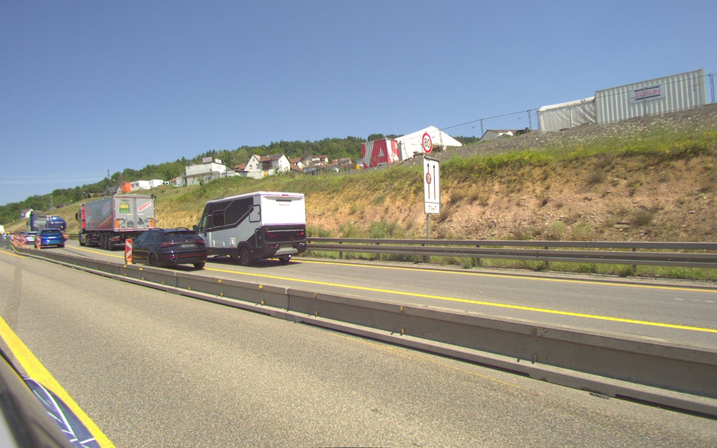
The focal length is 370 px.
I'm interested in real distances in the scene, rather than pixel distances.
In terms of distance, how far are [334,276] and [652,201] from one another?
12.0 m

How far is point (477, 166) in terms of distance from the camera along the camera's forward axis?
2033 centimetres

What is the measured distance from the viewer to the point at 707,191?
42.0ft

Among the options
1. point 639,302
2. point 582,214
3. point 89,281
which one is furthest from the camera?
point 582,214

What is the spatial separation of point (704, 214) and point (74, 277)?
20539 mm

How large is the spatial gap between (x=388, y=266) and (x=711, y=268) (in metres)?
8.20

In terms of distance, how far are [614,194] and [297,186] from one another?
2395 cm

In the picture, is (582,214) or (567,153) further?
(567,153)

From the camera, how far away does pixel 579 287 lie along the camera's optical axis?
323 inches

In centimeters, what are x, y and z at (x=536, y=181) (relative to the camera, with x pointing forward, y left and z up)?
(1757, -865, 190)

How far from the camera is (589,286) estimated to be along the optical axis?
843cm

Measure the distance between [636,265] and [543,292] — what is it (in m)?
3.28

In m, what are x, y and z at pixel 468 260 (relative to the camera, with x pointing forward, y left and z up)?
(12.10, -3.76, -1.17)

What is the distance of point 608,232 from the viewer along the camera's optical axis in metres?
13.2

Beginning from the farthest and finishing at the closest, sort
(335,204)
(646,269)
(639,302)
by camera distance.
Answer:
(335,204), (646,269), (639,302)

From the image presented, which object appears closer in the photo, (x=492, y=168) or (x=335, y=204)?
(x=492, y=168)

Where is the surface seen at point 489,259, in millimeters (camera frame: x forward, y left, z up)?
(12006, -4395, -1154)

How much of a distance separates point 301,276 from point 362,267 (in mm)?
2834

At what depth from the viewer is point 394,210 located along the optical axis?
839 inches

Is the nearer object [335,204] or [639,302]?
[639,302]

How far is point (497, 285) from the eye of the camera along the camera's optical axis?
8717 millimetres

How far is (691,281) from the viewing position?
27.1ft

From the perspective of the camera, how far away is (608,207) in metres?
14.3
